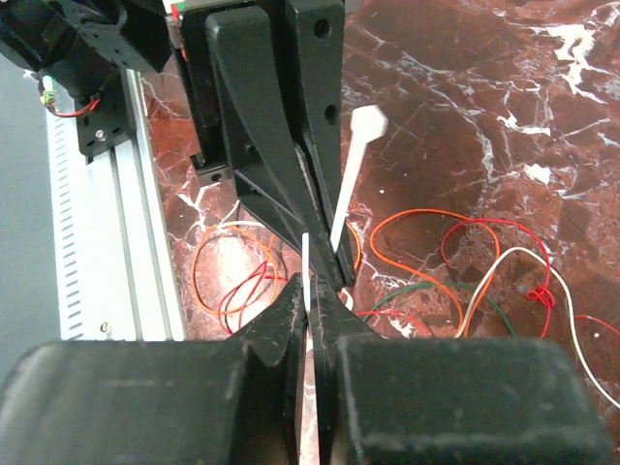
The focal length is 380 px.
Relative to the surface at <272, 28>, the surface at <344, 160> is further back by 20.0 cm.
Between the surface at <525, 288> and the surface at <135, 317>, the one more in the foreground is the surface at <525, 288>.
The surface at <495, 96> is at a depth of 32.6 cm.
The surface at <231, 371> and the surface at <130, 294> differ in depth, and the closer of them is the surface at <231, 371>.
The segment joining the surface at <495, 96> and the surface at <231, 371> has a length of 36.2 cm.
